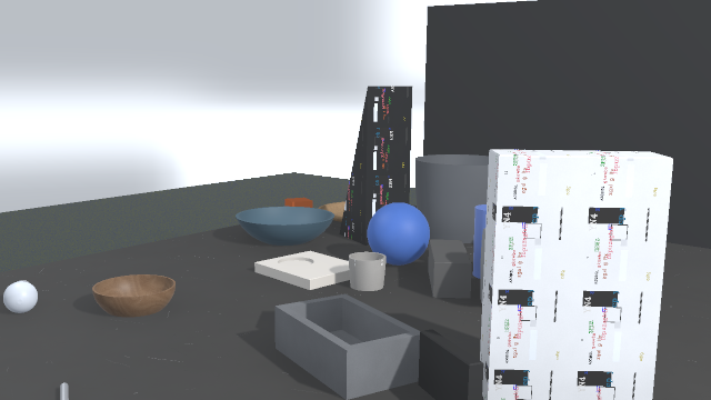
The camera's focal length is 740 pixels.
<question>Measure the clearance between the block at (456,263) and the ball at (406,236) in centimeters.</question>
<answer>0.6</answer>
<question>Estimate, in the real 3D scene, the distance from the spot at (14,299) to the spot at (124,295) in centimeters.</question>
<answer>9.0</answer>
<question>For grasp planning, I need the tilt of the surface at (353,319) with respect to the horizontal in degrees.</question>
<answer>90</answer>
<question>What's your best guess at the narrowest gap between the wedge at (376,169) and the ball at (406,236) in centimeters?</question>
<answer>5.8</answer>
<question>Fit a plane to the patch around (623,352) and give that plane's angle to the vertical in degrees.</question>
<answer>0</answer>
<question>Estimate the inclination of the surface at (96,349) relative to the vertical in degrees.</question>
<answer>90</answer>
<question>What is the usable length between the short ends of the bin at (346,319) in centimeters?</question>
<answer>8.8</answer>
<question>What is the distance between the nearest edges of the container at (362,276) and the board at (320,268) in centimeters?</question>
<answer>1.0</answer>
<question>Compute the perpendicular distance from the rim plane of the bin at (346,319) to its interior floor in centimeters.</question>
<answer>2.6</answer>
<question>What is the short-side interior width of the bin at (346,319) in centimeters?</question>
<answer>4.7</answer>
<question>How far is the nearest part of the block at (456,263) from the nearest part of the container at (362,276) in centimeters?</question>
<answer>4.4</answer>
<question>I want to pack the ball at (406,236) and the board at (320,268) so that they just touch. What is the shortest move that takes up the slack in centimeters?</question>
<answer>2.9</answer>
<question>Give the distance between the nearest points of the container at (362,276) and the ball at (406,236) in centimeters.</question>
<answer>4.0</answer>
